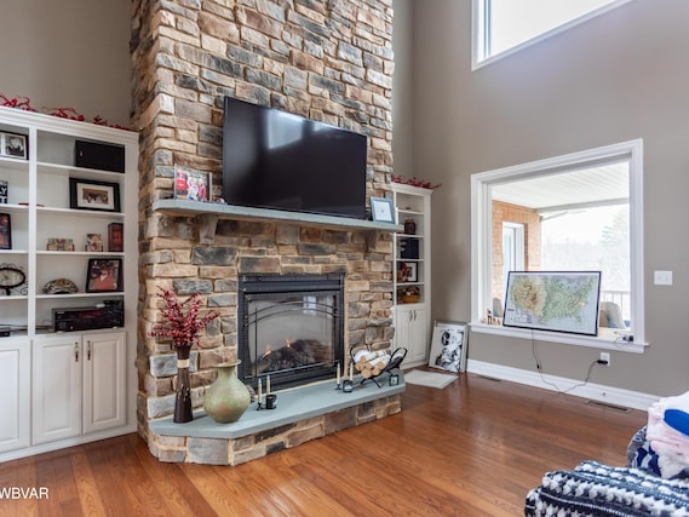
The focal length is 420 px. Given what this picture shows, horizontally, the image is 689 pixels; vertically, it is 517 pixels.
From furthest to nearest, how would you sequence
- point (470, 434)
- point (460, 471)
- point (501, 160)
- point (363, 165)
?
point (501, 160), point (363, 165), point (470, 434), point (460, 471)

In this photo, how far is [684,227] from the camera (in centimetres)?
339

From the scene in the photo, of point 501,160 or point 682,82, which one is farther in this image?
point 501,160

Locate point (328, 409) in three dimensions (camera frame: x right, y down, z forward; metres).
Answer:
(-0.11, 1.06, 2.94)

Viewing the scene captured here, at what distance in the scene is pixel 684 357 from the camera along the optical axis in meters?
3.40

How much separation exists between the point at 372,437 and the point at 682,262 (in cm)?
282

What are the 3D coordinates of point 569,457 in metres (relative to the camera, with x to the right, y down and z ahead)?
(1.42, 1.25, 2.68)

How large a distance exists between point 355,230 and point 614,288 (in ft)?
11.3

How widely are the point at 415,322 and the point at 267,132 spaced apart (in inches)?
118

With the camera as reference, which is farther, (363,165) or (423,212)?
(423,212)

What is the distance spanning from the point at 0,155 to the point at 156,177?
0.98 meters

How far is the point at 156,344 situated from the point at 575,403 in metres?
3.47

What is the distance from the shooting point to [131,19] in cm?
338

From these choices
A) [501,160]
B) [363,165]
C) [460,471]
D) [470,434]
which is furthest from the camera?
[501,160]

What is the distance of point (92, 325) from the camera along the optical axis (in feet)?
9.38

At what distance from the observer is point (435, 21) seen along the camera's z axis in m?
5.34

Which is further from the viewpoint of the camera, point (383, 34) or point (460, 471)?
point (383, 34)

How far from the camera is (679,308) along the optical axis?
342 centimetres

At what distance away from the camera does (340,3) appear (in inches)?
145

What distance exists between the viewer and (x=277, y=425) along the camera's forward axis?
8.80 feet

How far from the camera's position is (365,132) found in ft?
12.5

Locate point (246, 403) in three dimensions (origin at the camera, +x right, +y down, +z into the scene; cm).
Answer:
(-61, 90, 258)

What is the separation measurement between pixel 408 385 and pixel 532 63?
11.6ft
